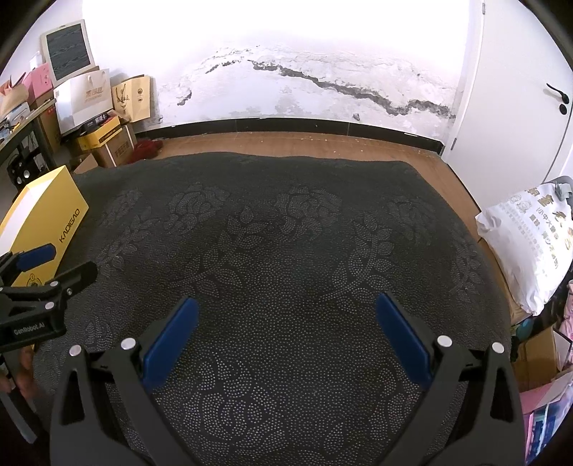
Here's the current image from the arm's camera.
The spot at (113, 243) sits 9.8 inches from the camera.
The spot at (126, 335) sits 6.7 inches from the camera.
The spot at (422, 88) sits 41.4 inches from the camera.
